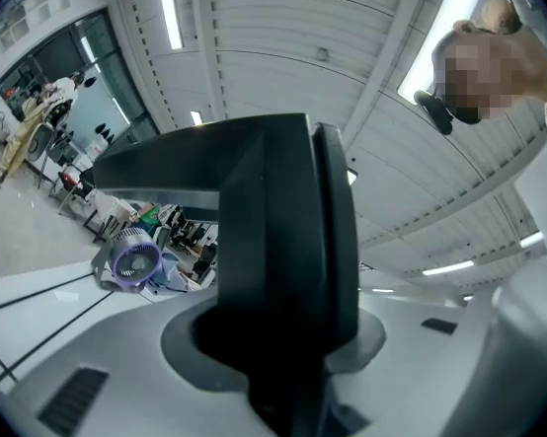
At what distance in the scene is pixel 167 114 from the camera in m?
2.60

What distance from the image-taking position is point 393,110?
1.08 m

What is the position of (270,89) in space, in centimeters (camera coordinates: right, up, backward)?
(-3.6, 162.5, -150.8)

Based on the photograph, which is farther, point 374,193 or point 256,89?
point 374,193

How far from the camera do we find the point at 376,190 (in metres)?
2.09

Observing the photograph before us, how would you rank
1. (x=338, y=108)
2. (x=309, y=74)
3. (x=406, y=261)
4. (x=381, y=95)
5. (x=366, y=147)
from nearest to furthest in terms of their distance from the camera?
(x=381, y=95), (x=309, y=74), (x=338, y=108), (x=366, y=147), (x=406, y=261)

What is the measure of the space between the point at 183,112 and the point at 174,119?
1.892 ft

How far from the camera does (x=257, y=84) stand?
1500 millimetres

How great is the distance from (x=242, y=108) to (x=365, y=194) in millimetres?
2439

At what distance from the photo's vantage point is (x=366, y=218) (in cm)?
277.4

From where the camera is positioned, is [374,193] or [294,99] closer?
[294,99]

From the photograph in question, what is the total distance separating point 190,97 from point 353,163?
3.07 m

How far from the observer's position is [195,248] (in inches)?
190.50

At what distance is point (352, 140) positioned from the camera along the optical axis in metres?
1.63

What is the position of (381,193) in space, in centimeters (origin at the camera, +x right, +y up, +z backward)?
(173.4, 37.9, -208.7)

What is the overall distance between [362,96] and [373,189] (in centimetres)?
146.9

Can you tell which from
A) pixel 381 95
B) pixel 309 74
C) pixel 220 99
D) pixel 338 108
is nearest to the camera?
pixel 381 95

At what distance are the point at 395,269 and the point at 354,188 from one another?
3.49 meters

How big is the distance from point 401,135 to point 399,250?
2758mm

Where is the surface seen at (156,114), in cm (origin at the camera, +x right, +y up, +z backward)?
(-264.3, 231.9, -239.7)

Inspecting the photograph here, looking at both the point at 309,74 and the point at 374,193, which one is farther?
the point at 374,193

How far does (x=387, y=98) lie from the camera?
1.01 metres

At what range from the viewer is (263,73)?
4.413 ft
